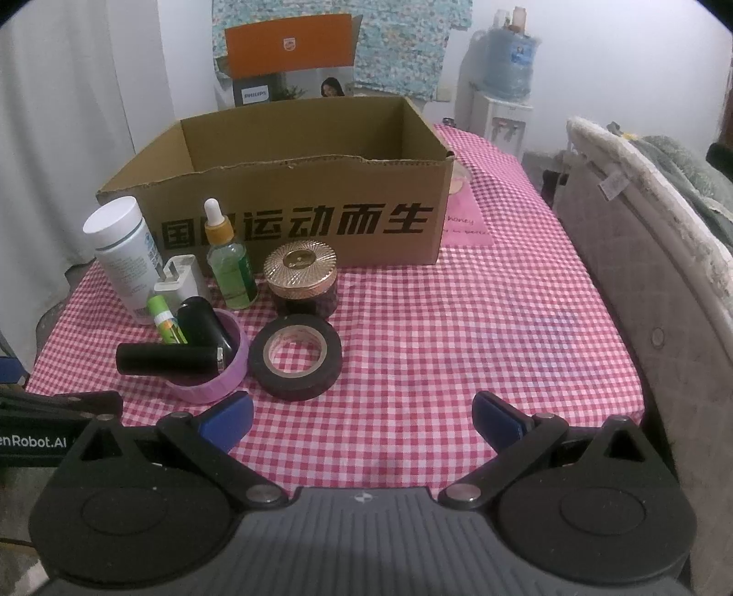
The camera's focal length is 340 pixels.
### Which is further into the scene, the pink checked cloth at (458, 330) or the point at (474, 272)?
the point at (474, 272)

### Which is further into the scene, the point at (120, 141) or the purple bowl at (218, 381)?
the point at (120, 141)

### Please report the distance between the lens and the open cardboard box at (298, 216).
26.7 cm

### For this image, is the green dropper bottle at (229, 262) less than 20 cm away from the camera? Return a boolean.
false

### Report the depth value at the gold-lidded jar at (303, 278).
24.5 cm

### Roughly how far is the green tube at (167, 323) from the white pill bottle at (124, 257) in the actual scene?
6.7 cm

### How far from the camera would you say the point at (278, 475) is?
18.7 cm

